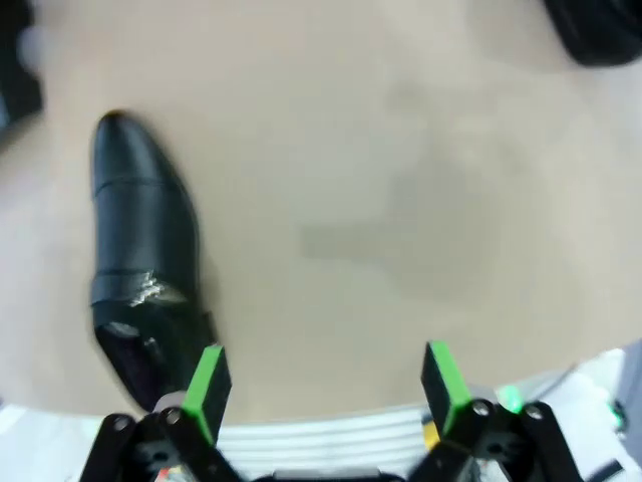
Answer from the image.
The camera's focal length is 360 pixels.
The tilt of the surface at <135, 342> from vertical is 71°.
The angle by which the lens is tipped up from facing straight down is 17°.
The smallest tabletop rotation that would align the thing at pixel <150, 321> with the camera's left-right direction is 78°.
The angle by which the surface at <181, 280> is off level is 80°.
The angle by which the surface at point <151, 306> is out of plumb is 42°.
